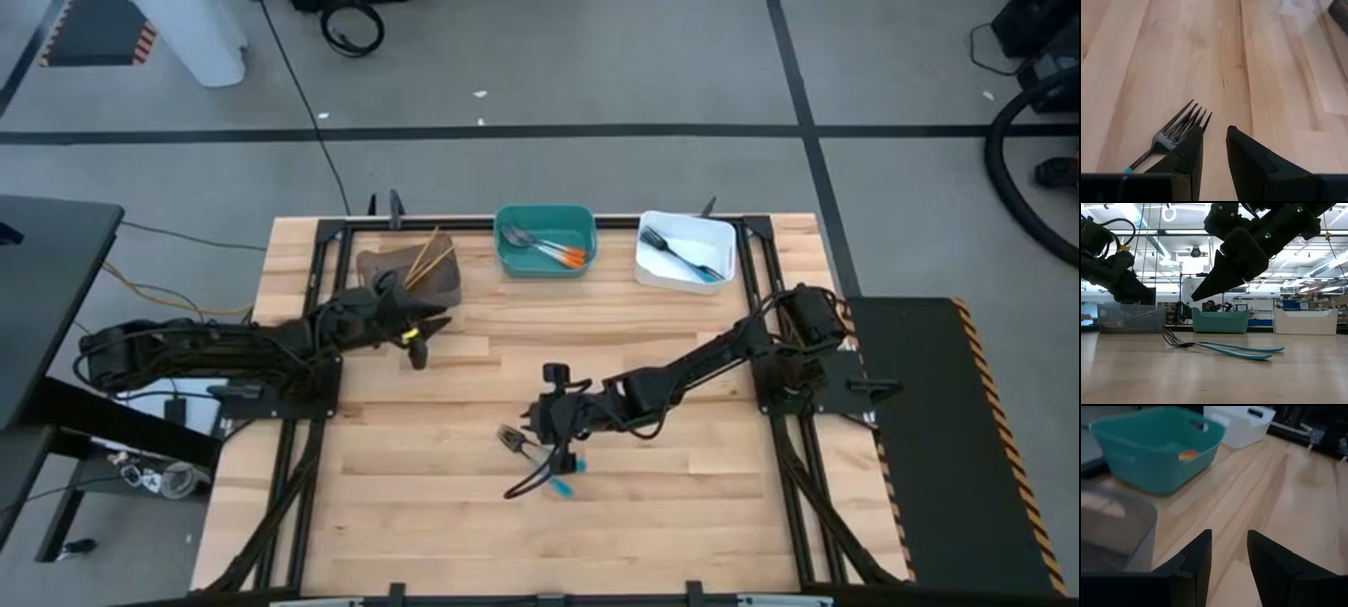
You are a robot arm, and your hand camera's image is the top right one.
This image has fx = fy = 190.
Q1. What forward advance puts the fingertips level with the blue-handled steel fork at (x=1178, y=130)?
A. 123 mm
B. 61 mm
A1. B.

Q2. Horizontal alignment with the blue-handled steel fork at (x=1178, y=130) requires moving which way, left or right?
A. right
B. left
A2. B.

